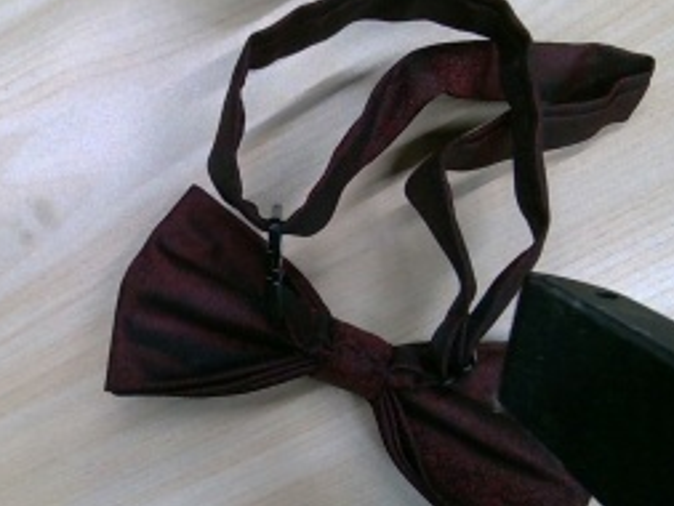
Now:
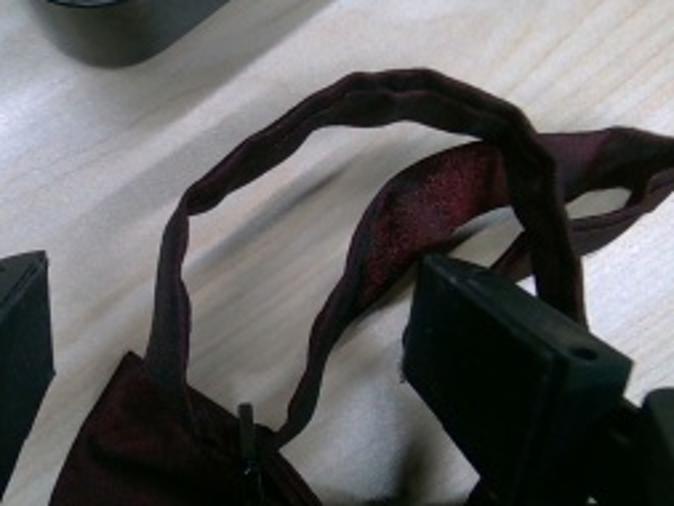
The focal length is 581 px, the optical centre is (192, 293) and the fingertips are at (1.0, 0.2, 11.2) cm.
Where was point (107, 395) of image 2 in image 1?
[176, 210]
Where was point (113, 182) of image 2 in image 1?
[202, 61]
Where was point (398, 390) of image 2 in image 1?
[399, 247]
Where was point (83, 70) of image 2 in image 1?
out of view
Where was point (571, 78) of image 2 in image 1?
[573, 12]
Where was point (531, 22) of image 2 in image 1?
out of view
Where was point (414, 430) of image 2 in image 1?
[409, 284]
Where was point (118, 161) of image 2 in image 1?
[207, 46]
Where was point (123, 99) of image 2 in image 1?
[216, 3]
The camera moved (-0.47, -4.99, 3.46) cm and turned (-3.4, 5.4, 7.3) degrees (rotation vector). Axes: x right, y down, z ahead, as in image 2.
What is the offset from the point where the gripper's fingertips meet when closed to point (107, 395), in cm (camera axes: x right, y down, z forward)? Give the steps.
In image 1: (176, 210)
Lens distortion: small
With the camera's turn undone = (176, 210) rotated by (3.4, -5.4, -7.3) degrees = (108, 180)
Shift in y = 180 - 395 = -215 px
Pixels from centre = 180 - 293 = -113 px
Depth = (focal length * move down - pixels from centre * move ahead) / shift = (581 * (-4.99) - (-113) * 3.46) / (-215) = (-2899.19 - (-390.98)) / (-215) = -2508.21 / (-215) = 11.7 cm
Right of the camera = (x - centre x) * depth / focal length = (107 - 192) * 11.7 / 581 = -1.7 cm
Down from the camera = (y - centre y) * depth / focal length = (395 - 293) * 11.7 / 581 = 2.1 cm
Offset = (right, down, depth) - fingertips = (-1.7, 2.1, 11.7) - (1.0, 0.2, 11.2) = (-2.7, 1.9, 0.5) cm
Between the fingers? no
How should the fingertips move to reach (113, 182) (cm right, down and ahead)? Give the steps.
In image 1: (202, 61)
Lens distortion: small
With the camera's turn undone = (202, 61) rotated by (3.4, -5.4, -7.3) degrees = (114, 23)
Shift in y = 23 - 182 = -159 px
Pixels from centre = 23 - 293 = -270 px
Depth = (focal length * move down - pixels from centre * move ahead) / shift = (581 * (-4.99) - (-270) * 3.46) / (-159) = (-2899.19 - (-934.2)) / (-159) = -1964.99 / (-159) = 12.4 cm
Right of the camera = (x - centre x) * depth / focal length = (113 - 192) * 12.4 / 581 = -1.7 cm
Down from the camera = (y - centre y) * depth / focal length = (182 - 293) * 12.4 / 581 = -2.4 cm
Offset = (right, down, depth) - fingertips = (-1.7, -2.4, 12.4) - (1.0, 0.2, 11.2) = (-2.7, -2.6, 1.2) cm
Between the fingers? no
